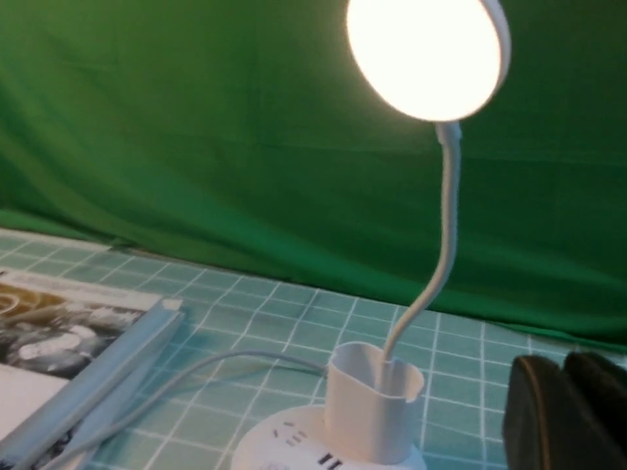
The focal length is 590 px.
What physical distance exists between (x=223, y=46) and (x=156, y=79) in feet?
0.330

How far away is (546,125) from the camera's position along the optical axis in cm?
57.2

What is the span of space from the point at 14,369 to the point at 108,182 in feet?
1.107

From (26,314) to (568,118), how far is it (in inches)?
21.06

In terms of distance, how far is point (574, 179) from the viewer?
578mm

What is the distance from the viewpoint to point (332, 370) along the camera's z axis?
412mm

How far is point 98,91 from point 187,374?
406 mm

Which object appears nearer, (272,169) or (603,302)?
(603,302)

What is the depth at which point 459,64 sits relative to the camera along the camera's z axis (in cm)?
27.4

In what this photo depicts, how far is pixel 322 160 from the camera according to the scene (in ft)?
2.180

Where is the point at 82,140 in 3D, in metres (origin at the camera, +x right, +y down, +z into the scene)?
(-0.292, -0.120, 0.773)

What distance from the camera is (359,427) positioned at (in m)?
0.402

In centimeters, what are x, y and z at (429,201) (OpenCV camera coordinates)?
(12.5, -3.6, 63.6)

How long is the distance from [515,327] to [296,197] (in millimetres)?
283

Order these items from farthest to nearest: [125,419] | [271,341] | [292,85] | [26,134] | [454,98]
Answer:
[26,134]
[292,85]
[271,341]
[125,419]
[454,98]

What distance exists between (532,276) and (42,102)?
63.7 cm

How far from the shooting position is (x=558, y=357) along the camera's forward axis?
0.587 metres

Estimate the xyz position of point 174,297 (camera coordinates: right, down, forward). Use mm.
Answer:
(-153, 69, 661)

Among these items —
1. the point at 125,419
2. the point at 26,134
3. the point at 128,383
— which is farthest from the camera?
the point at 26,134

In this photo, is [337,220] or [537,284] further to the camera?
[337,220]

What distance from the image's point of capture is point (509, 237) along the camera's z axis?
2.025 ft

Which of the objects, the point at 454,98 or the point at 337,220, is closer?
the point at 454,98

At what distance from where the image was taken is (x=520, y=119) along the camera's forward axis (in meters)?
0.578
